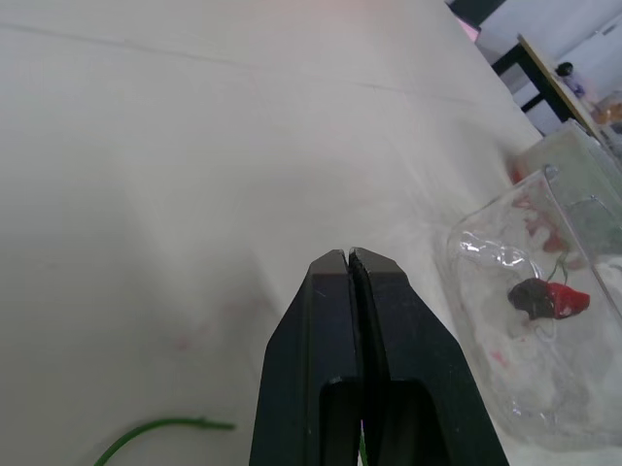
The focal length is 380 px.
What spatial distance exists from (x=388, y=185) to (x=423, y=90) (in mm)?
196

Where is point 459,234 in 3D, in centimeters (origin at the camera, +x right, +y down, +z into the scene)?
(10.0, 0.2, 26.3)

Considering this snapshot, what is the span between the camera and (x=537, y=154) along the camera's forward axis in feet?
1.409

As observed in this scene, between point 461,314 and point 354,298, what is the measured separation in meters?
0.178

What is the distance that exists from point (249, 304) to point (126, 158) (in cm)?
6.7

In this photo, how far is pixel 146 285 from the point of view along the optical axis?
11.6 centimetres

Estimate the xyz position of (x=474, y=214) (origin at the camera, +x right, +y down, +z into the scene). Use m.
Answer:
(0.115, -0.013, 0.274)

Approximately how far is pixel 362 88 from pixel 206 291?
0.225m

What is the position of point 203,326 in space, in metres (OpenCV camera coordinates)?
(-0.035, 0.030, 0.120)

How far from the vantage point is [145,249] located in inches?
4.77

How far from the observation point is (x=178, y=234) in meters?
0.131

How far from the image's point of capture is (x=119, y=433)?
3.67 inches

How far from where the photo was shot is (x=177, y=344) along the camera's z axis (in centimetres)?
11.2

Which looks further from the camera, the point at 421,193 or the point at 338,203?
the point at 421,193

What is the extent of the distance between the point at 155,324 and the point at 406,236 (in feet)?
0.512

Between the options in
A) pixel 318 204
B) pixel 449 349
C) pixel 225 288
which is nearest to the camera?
pixel 449 349

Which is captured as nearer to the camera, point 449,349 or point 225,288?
point 449,349

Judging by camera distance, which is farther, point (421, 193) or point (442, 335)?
point (421, 193)

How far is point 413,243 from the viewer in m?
0.228

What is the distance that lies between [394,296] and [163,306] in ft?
0.249

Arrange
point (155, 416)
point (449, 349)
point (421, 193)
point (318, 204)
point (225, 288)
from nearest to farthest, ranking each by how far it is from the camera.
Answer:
1. point (449, 349)
2. point (155, 416)
3. point (225, 288)
4. point (318, 204)
5. point (421, 193)

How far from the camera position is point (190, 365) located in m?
0.111

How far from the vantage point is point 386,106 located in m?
0.307
